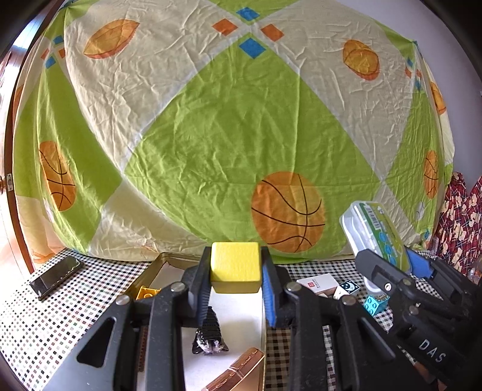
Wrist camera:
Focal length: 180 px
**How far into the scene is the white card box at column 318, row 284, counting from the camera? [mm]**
283 mm.

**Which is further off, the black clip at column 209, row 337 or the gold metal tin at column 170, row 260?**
The gold metal tin.

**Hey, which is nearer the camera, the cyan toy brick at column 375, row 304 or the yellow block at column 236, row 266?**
The yellow block.

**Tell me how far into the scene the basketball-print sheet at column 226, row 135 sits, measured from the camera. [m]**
0.275 m.

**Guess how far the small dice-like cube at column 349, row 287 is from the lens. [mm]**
259 mm.

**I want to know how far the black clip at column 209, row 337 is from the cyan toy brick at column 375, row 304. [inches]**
10.5 in.

